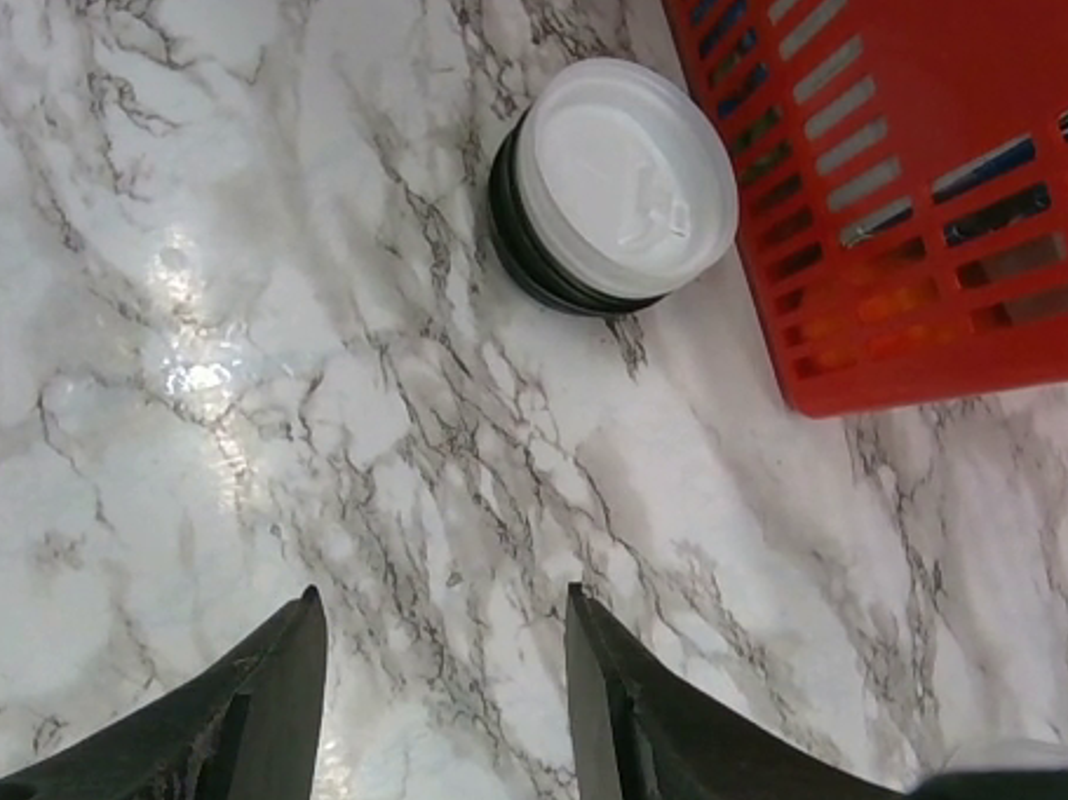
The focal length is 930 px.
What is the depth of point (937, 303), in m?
0.31
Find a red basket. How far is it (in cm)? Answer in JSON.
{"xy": [857, 59], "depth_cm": 31.5}
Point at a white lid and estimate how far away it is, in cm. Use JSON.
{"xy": [623, 165], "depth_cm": 35.9}
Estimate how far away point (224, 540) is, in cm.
33.2
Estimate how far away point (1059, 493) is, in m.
0.47
